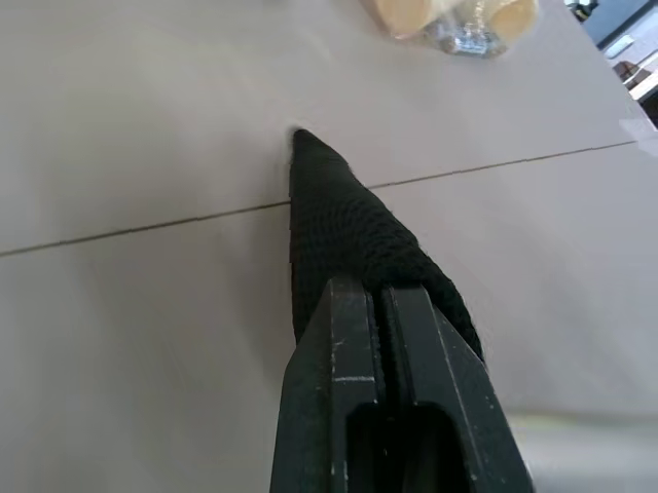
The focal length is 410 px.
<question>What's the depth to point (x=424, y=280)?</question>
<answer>Point (x=424, y=280) has a depth from the camera of 0.082 m.</answer>
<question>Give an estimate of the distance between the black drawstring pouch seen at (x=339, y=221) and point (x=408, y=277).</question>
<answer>As the crow flies, the black drawstring pouch seen at (x=339, y=221) to point (x=408, y=277) is 0.037 m.</answer>
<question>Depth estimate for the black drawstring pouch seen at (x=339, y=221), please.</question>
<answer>In this image, the depth of the black drawstring pouch seen at (x=339, y=221) is roughly 0.114 m.</answer>
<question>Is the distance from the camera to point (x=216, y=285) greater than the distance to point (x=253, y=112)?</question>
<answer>No.</answer>
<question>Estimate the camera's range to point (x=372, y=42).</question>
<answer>The image puts point (x=372, y=42) at a depth of 0.317 m.</answer>
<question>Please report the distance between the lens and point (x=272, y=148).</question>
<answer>The range from the camera to point (x=272, y=148) is 0.226 m.</answer>
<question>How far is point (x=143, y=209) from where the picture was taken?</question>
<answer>Relative to the camera, point (x=143, y=209) sits at a depth of 0.180 m.</answer>
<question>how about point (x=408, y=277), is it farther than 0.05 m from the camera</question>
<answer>Yes.</answer>
